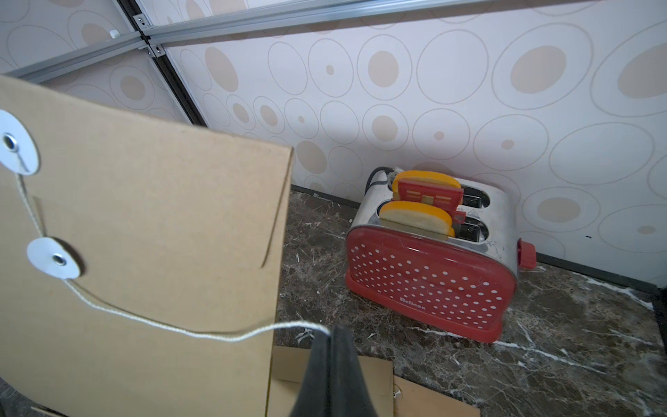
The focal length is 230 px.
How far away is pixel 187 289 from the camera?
0.107 m

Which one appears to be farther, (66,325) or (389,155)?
(389,155)

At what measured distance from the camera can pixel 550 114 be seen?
0.346 metres

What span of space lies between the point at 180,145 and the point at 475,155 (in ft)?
1.611

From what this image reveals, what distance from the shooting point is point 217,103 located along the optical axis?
0.723m

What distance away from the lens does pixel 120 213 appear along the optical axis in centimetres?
9.9

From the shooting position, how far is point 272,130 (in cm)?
68.2

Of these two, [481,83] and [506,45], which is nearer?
[506,45]

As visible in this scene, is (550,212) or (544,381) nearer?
(544,381)

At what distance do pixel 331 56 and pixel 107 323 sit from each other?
1.571ft

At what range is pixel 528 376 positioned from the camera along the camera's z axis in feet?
1.177

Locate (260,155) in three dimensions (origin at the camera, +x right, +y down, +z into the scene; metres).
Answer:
(-0.024, -0.016, 0.076)

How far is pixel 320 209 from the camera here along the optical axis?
670 mm

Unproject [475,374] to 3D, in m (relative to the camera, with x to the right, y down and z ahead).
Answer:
(0.228, 0.248, 0.371)

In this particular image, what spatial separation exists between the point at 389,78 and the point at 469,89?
0.439 feet

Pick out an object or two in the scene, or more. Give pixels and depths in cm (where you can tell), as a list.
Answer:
- white string (181, 330)
- red toaster (429, 282): 34.3 cm

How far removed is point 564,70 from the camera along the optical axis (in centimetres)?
30.8

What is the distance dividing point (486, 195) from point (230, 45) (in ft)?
2.026
